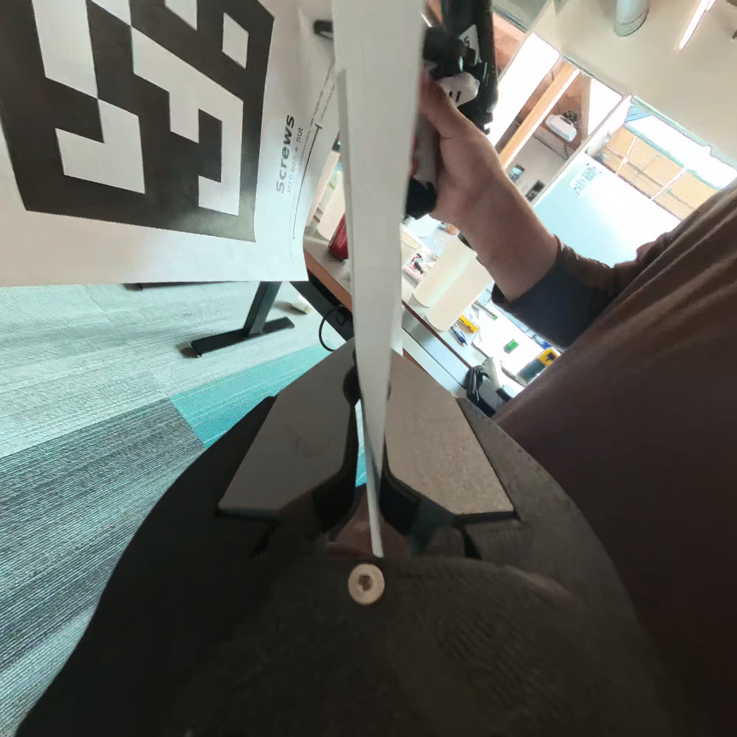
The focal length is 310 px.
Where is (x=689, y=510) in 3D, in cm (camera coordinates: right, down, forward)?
(16.5, 7.3, 15.9)

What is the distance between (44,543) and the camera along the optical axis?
2.467 feet

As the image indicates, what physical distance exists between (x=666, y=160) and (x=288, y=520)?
5.116 metres

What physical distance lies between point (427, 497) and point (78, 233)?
200 mm

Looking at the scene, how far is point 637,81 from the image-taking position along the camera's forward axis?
3.211 meters

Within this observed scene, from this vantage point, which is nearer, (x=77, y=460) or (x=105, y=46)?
(x=105, y=46)

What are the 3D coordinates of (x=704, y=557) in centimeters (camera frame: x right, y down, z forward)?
(15.9, 8.9, 14.7)

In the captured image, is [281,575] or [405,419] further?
[405,419]

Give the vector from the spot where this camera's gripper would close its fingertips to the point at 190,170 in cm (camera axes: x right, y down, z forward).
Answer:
(-10.9, -10.6, 3.8)

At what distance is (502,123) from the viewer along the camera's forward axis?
374.5 cm

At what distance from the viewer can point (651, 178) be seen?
135.06 inches

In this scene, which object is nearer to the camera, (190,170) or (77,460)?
(190,170)

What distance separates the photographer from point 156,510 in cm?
6.4

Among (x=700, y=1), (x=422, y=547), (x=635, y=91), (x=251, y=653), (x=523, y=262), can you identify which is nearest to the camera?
(x=251, y=653)

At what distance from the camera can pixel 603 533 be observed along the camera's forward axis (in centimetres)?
18.1

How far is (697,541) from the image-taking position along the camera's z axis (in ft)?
0.496

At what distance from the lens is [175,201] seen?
7.41 inches

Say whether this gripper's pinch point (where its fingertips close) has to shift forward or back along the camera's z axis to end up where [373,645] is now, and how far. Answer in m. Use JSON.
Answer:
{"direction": "back", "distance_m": 0.109}

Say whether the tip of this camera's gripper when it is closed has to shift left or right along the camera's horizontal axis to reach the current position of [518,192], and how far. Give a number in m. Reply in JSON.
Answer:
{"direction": "right", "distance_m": 0.149}

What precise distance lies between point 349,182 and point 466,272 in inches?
29.74

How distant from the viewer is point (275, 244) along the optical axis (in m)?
0.274

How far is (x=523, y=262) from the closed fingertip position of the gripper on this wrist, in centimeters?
25.8

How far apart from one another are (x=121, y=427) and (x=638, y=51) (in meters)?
5.376

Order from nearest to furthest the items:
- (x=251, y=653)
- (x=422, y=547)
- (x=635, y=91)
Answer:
(x=251, y=653) → (x=422, y=547) → (x=635, y=91)

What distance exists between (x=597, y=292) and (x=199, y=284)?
5.627 feet

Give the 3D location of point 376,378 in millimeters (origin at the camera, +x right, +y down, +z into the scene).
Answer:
(2, 3, 79)

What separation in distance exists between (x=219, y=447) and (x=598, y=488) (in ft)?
0.736
